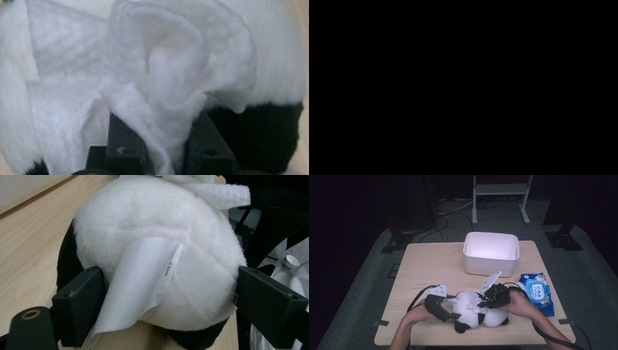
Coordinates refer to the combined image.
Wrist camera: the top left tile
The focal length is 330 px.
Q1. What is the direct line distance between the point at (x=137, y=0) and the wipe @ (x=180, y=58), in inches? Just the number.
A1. 0.7

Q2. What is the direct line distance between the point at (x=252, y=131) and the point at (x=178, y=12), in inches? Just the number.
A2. 2.0

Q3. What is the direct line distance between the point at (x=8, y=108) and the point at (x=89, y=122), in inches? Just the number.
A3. 1.9

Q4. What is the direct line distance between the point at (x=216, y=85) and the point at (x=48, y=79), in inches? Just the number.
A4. 2.0

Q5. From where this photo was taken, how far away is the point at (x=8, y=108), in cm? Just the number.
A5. 12.5

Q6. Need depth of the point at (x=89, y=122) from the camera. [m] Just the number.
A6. 0.095

